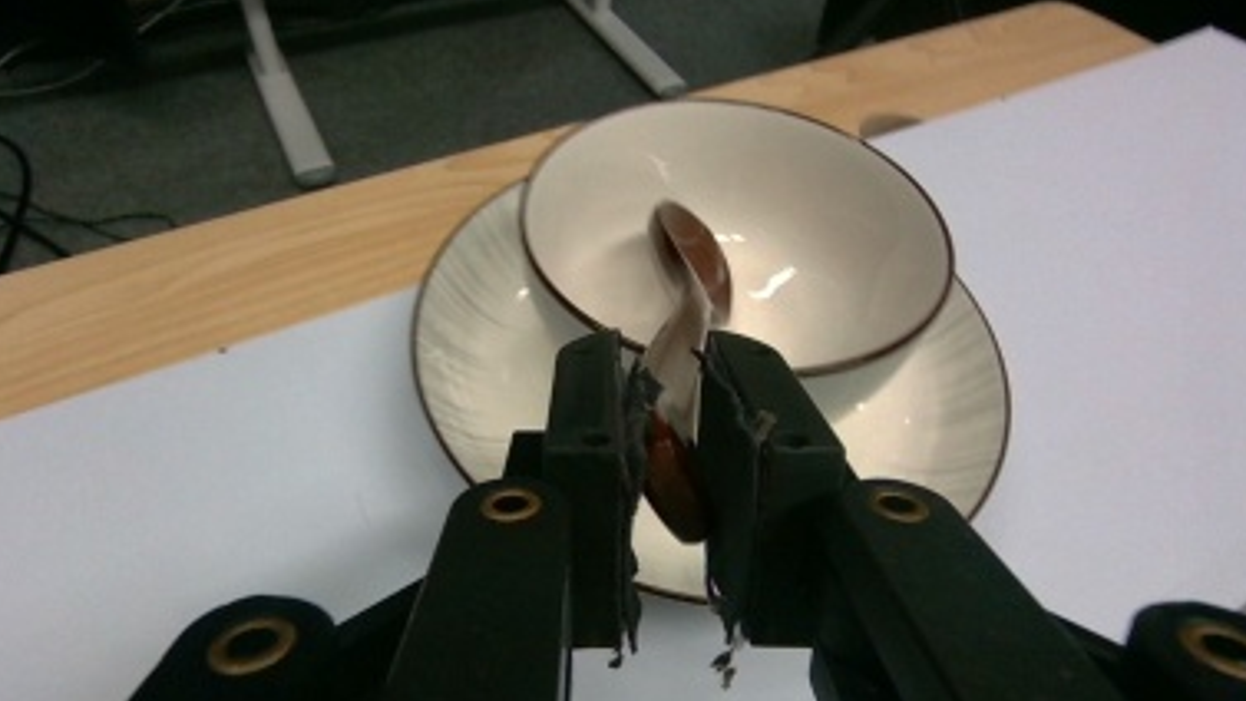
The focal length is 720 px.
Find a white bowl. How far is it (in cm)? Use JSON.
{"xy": [814, 213], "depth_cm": 22.5}
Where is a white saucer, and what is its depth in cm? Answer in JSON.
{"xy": [913, 408], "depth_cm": 22.3}
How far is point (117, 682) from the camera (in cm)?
17.5
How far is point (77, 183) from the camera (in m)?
1.24
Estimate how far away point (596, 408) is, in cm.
8.7
